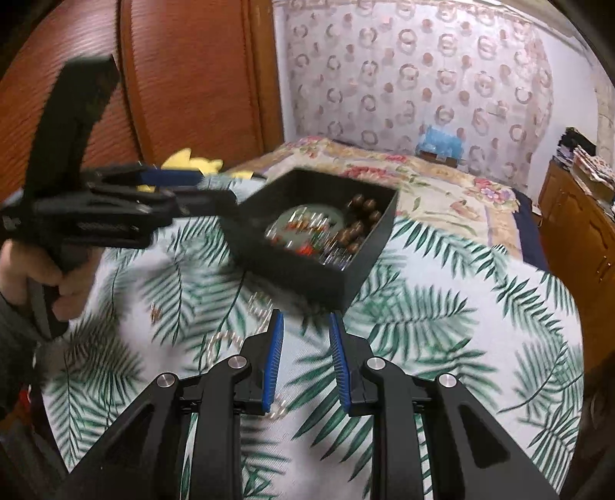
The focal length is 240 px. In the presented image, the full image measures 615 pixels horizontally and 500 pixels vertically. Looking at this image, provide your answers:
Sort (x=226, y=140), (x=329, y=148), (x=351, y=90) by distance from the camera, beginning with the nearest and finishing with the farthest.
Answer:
(x=226, y=140), (x=329, y=148), (x=351, y=90)

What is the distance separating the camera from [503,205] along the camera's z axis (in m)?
0.83

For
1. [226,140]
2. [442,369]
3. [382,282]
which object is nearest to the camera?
[442,369]

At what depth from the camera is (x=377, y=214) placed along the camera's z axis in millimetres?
236

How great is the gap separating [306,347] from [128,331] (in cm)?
18.2

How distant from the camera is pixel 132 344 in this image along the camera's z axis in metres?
0.17

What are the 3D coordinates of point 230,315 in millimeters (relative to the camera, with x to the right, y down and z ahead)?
(-66, 48, 195)

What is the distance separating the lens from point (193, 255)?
256mm

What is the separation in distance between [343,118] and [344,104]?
0.14 metres

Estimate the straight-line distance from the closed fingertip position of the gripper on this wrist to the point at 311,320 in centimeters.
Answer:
5.9

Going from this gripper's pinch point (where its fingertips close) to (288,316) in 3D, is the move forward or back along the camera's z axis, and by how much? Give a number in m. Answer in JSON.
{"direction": "forward", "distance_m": 0.062}

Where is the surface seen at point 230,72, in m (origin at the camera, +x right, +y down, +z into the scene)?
(-0.392, -0.958, 0.890)

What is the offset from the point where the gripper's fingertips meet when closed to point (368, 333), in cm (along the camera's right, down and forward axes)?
(4.7, 2.0, 4.4)

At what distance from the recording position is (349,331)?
176mm

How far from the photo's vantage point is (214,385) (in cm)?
6.3

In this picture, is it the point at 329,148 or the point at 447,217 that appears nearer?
the point at 447,217

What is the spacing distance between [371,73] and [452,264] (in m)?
1.97

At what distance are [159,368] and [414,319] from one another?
0.22 meters

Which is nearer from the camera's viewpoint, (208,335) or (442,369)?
(442,369)

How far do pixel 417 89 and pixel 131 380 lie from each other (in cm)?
212.7

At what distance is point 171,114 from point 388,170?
1.05 metres

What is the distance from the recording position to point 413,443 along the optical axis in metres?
0.04

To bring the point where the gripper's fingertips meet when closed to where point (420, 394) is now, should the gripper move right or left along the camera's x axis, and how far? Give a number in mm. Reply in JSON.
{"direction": "right", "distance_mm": 39}

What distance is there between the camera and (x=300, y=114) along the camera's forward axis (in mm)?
2005

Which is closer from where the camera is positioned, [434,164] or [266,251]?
[266,251]

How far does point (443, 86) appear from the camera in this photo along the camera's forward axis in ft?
3.98

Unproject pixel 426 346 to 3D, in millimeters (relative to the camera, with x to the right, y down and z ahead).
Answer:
(92, 67, 158)
